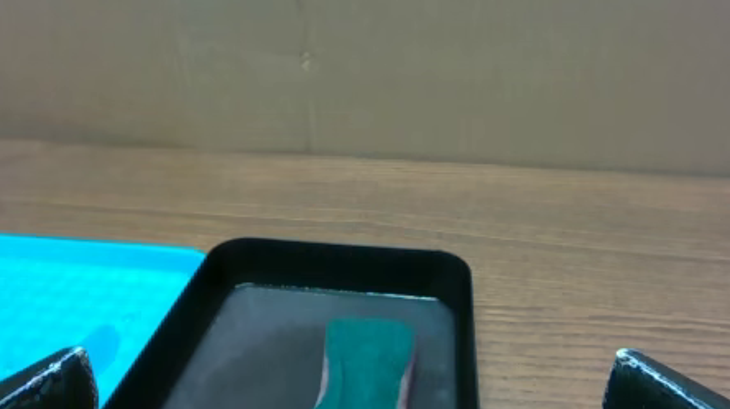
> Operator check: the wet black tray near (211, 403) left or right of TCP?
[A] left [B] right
[A] left
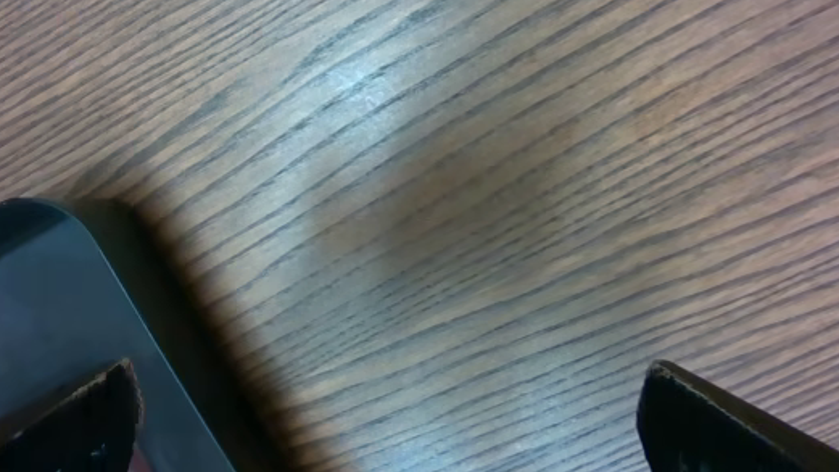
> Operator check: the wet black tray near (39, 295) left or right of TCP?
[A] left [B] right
[A] left
